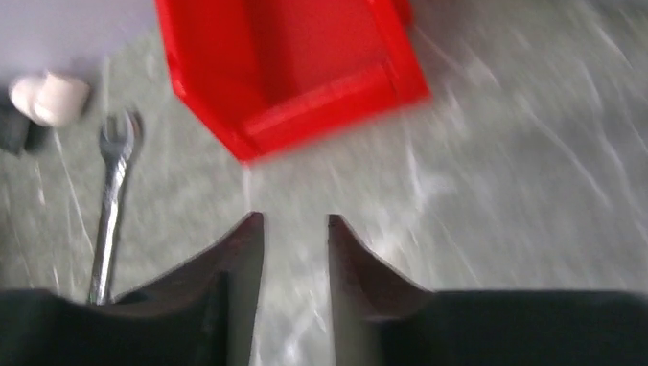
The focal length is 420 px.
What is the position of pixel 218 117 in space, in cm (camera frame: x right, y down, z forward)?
(-6.0, -3.7, 23.1)

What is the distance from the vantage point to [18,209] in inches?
16.05

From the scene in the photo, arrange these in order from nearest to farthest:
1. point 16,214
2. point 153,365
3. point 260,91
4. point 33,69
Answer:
1. point 153,365
2. point 260,91
3. point 33,69
4. point 16,214

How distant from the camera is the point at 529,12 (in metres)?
0.22

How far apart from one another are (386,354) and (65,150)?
0.42 metres

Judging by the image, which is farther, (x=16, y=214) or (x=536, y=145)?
(x=16, y=214)

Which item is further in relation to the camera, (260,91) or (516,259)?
(260,91)

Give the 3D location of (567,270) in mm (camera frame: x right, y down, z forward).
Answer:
(121, 44, 211)

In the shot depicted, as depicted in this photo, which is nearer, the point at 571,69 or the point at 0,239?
the point at 571,69

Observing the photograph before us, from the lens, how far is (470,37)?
231mm

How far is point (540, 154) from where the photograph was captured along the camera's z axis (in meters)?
0.22

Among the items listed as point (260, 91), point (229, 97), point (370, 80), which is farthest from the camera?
point (260, 91)

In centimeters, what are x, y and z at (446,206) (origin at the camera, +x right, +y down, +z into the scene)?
(6.8, 1.3, 23.6)

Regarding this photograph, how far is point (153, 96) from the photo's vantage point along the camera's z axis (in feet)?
1.09

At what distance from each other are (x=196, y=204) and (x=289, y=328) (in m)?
0.11

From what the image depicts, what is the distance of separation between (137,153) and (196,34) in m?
0.15

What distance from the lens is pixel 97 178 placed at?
0.36 metres

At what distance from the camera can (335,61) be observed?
26.1 centimetres

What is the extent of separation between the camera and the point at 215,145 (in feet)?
1.00

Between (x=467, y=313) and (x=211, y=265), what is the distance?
72 millimetres

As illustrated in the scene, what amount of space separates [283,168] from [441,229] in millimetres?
109

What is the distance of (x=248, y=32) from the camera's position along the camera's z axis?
273 mm

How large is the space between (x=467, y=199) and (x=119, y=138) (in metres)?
0.28
